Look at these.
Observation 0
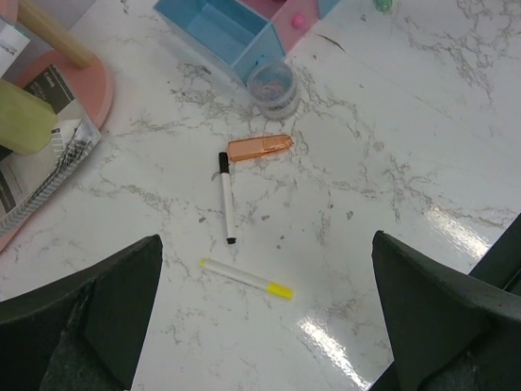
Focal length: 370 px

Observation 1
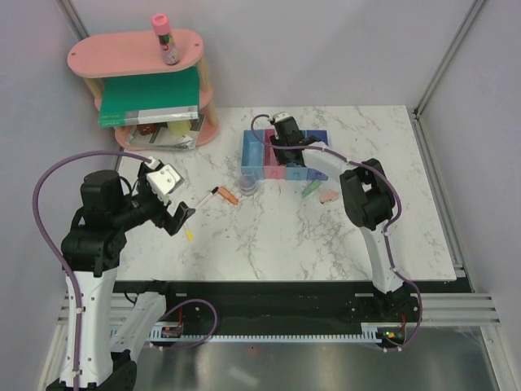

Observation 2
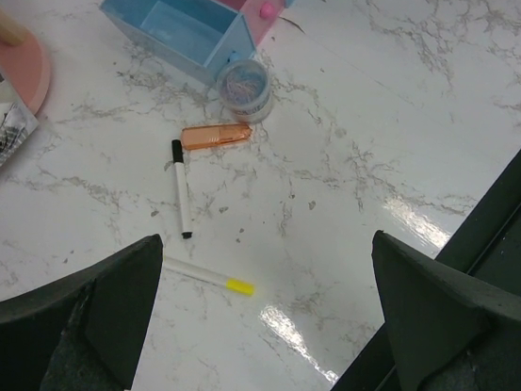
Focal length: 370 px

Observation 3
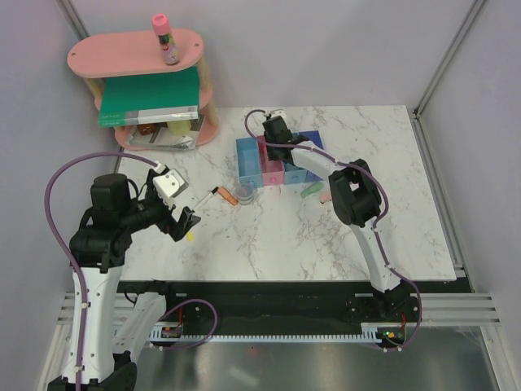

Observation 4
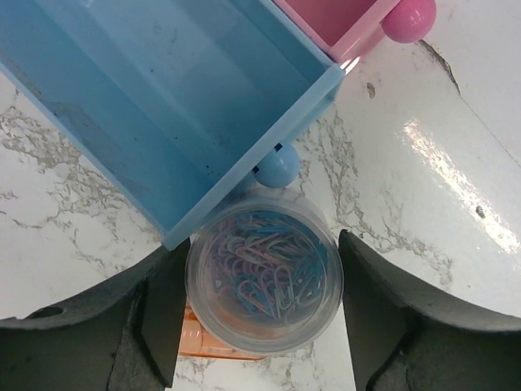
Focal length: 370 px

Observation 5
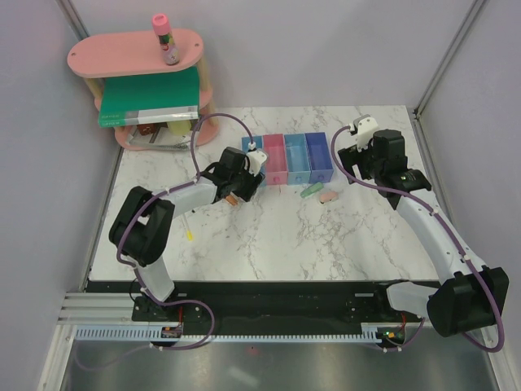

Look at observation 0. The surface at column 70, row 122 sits 19.6 inches from the camera.
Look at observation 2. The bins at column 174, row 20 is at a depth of 19.8 inches.
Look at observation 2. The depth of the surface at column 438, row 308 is 3.5 inches.
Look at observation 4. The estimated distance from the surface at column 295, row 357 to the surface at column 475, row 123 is 5.8 inches.
